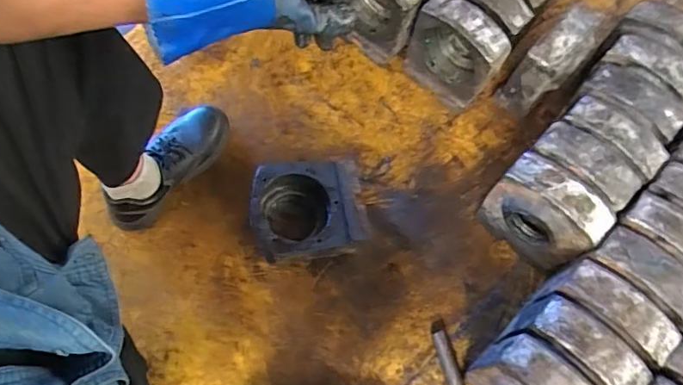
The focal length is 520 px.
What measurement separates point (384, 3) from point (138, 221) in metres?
0.598

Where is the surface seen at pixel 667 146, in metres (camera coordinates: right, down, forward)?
(0.527, -0.073, 0.877)

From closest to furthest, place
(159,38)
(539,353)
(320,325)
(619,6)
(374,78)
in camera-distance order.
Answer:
(159,38) → (539,353) → (320,325) → (374,78) → (619,6)

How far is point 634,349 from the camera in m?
0.728

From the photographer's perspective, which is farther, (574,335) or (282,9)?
(574,335)

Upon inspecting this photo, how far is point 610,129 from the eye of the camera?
0.841 meters

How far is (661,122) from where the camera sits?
2.824ft

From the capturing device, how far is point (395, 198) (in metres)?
0.983

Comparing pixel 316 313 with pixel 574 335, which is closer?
pixel 574 335

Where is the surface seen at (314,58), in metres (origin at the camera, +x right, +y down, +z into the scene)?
(-0.055, -0.266, 1.042)

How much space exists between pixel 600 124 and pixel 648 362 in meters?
0.359

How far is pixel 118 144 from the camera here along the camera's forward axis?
700 mm

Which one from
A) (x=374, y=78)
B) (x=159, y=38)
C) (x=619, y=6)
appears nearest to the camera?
(x=159, y=38)

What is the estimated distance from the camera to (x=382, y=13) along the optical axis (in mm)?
1005

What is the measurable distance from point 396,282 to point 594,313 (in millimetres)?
313

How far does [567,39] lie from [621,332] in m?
0.475

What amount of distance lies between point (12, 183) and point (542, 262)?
2.711 ft

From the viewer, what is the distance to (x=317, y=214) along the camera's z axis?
0.947 m

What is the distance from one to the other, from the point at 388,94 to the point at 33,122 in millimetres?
688

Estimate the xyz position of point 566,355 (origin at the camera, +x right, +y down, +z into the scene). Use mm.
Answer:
(303, 220, 714)

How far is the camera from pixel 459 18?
2.897ft

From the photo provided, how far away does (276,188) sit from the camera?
0.918 m

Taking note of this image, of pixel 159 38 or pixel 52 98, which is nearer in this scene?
pixel 159 38
